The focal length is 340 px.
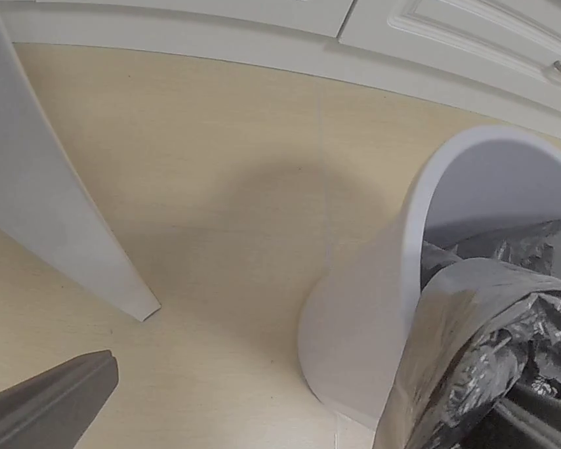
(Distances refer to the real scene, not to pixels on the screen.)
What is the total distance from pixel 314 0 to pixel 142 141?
27.0cm

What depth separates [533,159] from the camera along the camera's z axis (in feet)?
0.662

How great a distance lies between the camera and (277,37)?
413 millimetres

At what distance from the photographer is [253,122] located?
43.3cm

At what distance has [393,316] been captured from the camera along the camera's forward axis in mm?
141

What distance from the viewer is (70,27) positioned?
1.208 ft

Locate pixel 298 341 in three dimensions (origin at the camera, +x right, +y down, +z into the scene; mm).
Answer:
(19, 120, 345)

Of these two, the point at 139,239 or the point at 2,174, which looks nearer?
the point at 2,174

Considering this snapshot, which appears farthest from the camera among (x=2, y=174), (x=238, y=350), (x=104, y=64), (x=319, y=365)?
(x=104, y=64)

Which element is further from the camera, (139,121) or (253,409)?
(139,121)

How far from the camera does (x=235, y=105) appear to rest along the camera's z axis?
1.429 feet

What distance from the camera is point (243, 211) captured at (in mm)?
388

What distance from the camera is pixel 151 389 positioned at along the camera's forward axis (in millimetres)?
298

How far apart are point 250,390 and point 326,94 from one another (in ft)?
1.330

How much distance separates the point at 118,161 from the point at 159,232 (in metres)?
0.103

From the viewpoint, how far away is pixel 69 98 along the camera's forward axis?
37.8 cm

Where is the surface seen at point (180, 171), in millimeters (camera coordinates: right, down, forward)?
(-117, -62, 385)

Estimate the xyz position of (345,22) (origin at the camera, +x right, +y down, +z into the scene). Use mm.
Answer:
(85, -255, 385)

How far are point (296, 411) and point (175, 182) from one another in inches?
11.06

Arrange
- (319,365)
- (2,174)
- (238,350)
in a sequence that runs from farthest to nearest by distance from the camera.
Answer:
1. (238,350)
2. (319,365)
3. (2,174)

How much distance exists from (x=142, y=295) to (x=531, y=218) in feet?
1.029

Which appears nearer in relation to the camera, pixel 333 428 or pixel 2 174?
pixel 2 174

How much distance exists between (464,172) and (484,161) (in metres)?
0.016
